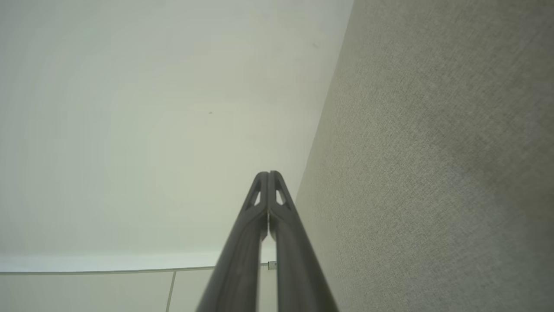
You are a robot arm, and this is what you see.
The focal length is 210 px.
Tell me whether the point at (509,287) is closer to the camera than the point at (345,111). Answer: yes
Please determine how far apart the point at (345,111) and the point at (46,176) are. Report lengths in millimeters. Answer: 823mm
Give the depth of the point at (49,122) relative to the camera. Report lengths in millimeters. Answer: 489mm
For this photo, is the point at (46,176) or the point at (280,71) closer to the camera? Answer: the point at (280,71)
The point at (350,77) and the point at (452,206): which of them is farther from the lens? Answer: the point at (350,77)
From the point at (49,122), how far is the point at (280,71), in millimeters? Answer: 574mm
